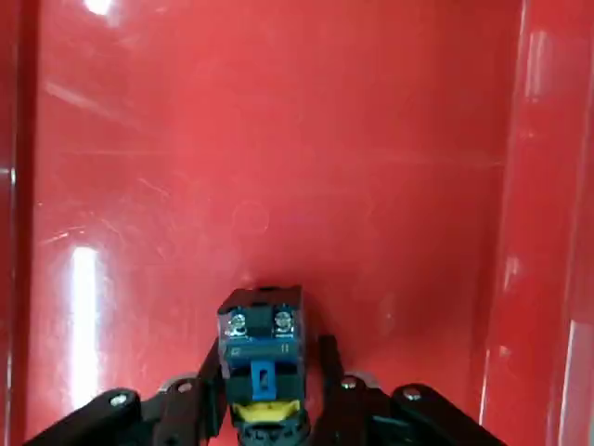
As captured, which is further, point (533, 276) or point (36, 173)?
point (36, 173)

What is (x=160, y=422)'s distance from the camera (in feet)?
0.290

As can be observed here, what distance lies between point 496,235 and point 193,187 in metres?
0.132

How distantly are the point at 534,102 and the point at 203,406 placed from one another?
0.162 m

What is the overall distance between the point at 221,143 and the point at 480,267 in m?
0.124

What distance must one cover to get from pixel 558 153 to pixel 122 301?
7.39 inches

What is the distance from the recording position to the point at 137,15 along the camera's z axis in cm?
15.5

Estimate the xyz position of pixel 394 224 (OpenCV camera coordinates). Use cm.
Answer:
(4.2, 0.0, 15.5)

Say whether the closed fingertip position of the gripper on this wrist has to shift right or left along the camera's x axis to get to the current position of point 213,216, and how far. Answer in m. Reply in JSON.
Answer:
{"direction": "left", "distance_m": 0.029}

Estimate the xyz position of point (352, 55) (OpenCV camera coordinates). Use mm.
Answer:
(23, -72, 152)

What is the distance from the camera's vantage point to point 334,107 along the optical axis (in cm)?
15.4

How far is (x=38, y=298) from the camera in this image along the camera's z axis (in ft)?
0.536

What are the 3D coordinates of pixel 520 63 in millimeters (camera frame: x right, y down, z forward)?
(91, -66, 147)

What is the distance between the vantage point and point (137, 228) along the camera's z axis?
0.160m

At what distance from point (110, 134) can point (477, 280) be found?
0.173m

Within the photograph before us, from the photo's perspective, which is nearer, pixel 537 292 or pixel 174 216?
pixel 537 292

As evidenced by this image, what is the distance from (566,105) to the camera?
0.129m

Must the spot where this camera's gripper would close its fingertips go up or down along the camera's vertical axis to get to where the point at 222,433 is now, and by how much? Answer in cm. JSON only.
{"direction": "down", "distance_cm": 4.0}

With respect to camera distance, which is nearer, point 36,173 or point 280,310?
point 280,310

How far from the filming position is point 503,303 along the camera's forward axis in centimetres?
15.0

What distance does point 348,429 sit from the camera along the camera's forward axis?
8.0 centimetres

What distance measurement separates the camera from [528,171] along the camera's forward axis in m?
0.142

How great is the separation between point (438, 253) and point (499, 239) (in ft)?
0.086

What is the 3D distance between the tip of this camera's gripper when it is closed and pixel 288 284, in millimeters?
29

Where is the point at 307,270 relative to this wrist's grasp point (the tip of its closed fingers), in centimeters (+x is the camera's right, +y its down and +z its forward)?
(1.3, -3.4, 0.2)
